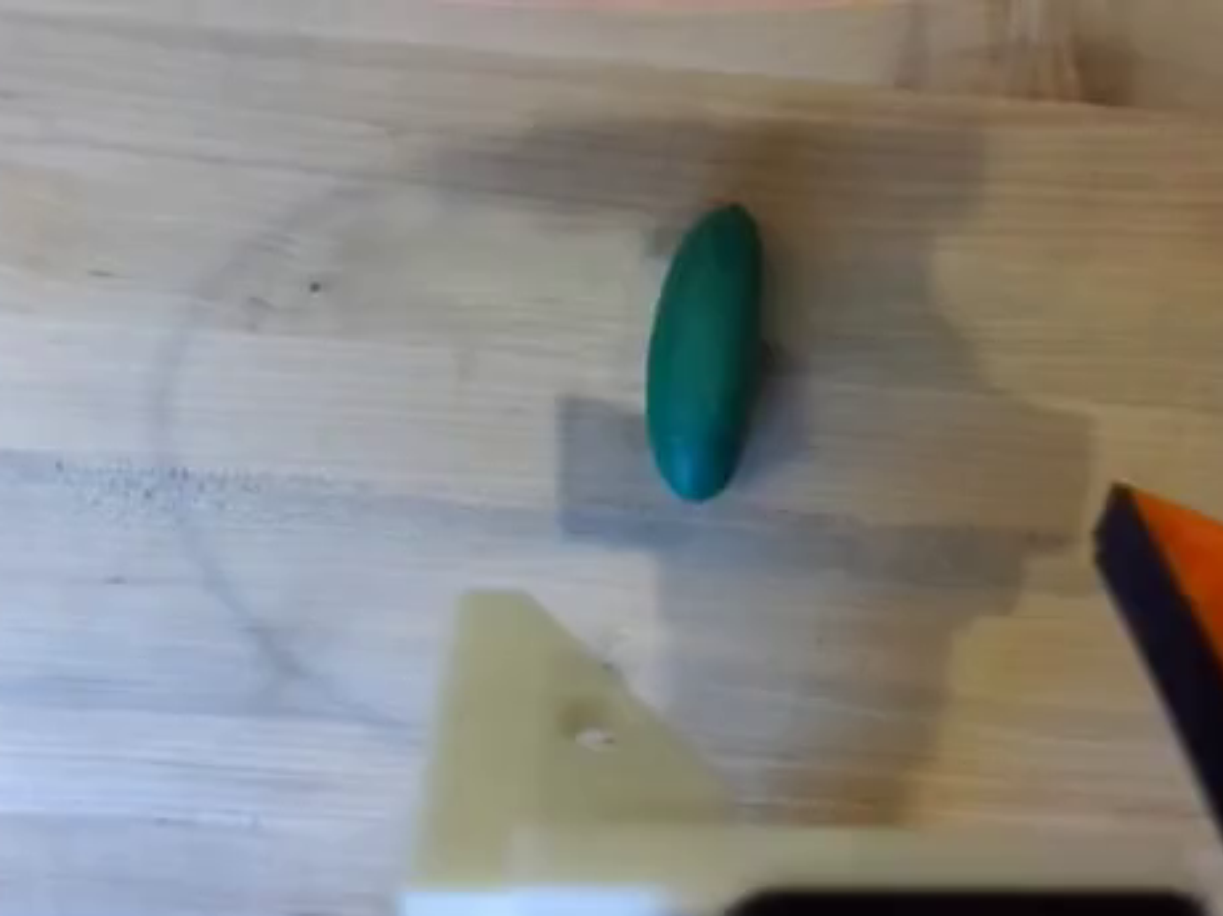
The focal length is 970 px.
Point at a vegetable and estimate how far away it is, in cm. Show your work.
Pixel: (704, 351)
Edge pixels: (683, 497), (731, 206)
Apparent span = √((731 − 683)² + (497 − 206)²) = 295 px
Real span ≈ 8.9 cm
Distance from the camera = focal length × real span / apparent span = 970 × 8.9 / 295 = 29.3 cm
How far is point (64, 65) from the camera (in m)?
0.295
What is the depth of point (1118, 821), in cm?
35.6
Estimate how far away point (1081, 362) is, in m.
0.316
